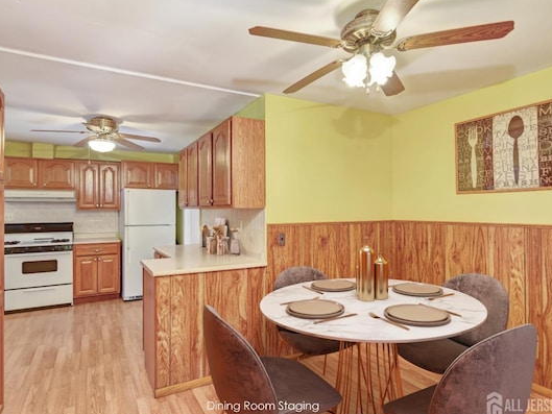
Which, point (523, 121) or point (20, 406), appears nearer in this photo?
point (20, 406)

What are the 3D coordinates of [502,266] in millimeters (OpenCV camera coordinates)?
(1806, 475, 2594)

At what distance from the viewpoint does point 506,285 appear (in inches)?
101

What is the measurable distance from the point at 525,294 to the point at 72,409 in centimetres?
336

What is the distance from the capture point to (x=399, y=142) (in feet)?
11.4

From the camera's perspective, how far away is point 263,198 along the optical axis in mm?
2758

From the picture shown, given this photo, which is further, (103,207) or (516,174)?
(103,207)

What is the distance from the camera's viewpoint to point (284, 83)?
8.39 feet

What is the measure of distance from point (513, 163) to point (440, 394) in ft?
7.07

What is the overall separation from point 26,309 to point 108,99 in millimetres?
3210

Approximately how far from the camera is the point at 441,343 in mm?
1994

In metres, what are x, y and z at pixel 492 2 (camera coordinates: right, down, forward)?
(1.08, -1.02, 1.59)

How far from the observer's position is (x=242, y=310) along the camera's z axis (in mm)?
2591

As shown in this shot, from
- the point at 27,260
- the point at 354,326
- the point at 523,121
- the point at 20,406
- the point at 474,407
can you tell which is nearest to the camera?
the point at 474,407

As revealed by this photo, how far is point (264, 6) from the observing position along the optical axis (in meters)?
1.58

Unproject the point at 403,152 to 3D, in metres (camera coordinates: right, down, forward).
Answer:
(1.36, -0.59, 3.42)

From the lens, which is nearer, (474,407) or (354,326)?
(474,407)

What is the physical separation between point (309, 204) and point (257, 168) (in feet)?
2.09

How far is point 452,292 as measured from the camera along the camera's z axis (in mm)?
1987

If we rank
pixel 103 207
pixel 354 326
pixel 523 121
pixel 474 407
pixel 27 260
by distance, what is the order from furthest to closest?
pixel 103 207 > pixel 27 260 > pixel 523 121 > pixel 354 326 > pixel 474 407

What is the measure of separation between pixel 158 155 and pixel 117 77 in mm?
3258

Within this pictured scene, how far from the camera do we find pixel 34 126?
3.64 metres

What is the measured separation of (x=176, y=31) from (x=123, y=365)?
268 cm
